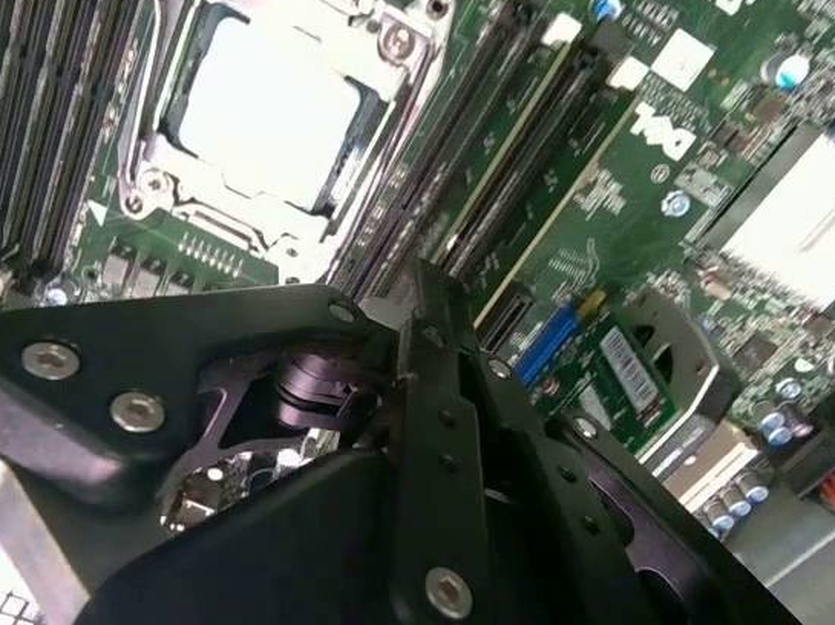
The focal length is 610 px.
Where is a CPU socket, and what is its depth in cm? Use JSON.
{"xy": [294, 80], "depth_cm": 16.7}
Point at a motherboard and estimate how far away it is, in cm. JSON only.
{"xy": [628, 149], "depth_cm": 18.0}
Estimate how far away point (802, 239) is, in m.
0.18
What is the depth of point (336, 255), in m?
0.20
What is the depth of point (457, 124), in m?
0.18
